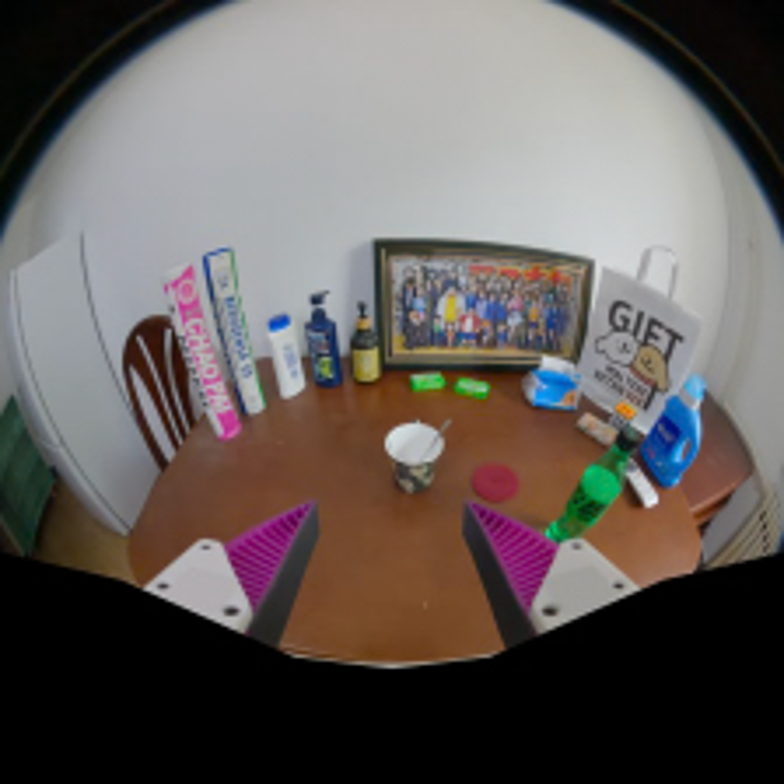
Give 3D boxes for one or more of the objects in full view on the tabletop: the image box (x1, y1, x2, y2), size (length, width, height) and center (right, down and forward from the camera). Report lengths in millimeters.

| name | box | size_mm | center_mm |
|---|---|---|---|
| green glass bottle | [546, 427, 640, 542] | [62, 29, 242] | [262, 155, 333] |
| paper cup | [385, 424, 444, 494] | [93, 91, 92] | [36, 120, 519] |

